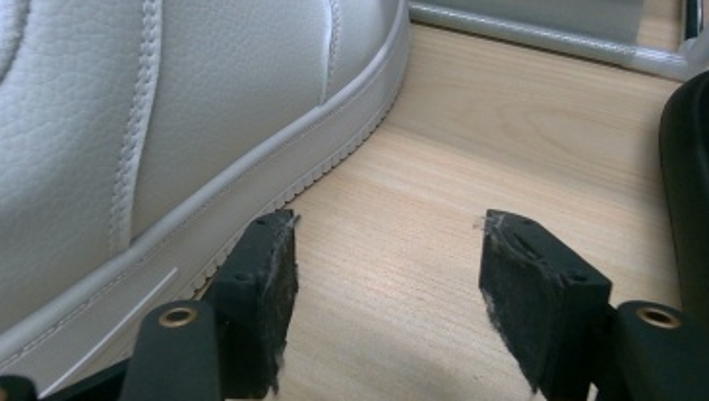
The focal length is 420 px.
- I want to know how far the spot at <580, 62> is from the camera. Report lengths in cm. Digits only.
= 22.8
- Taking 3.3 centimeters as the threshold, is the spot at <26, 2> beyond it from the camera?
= Yes
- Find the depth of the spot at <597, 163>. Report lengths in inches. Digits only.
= 6.9
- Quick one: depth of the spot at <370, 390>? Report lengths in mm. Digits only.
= 116
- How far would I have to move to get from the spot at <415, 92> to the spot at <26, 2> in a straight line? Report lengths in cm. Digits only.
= 16.3
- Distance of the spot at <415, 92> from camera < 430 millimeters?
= Yes
